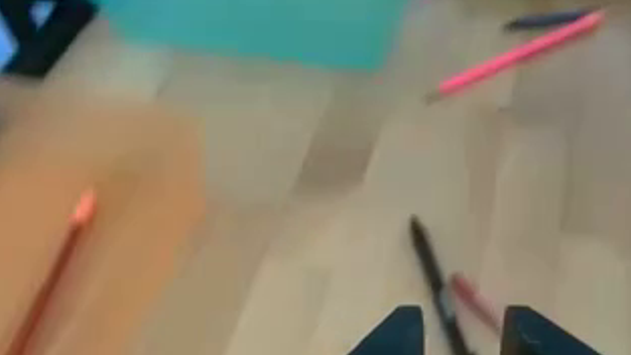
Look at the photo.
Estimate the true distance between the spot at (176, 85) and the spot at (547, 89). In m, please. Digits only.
0.303
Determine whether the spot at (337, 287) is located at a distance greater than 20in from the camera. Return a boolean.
False
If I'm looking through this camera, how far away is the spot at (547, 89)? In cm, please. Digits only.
51.3
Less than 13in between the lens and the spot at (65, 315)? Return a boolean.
False
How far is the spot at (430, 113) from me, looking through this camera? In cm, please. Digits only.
50.9
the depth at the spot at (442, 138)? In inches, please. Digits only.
19.3
